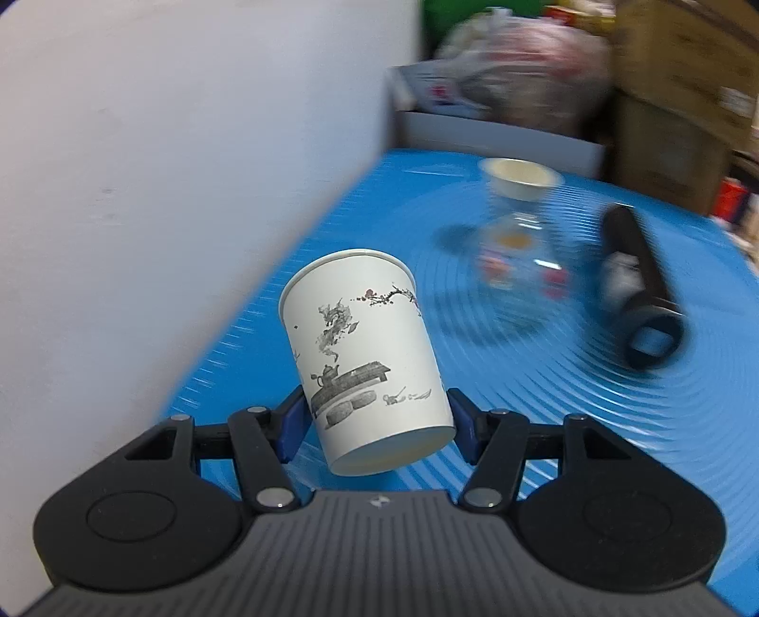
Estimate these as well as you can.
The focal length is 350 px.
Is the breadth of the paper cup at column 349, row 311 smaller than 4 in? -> Yes
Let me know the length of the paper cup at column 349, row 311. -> 3.4 in
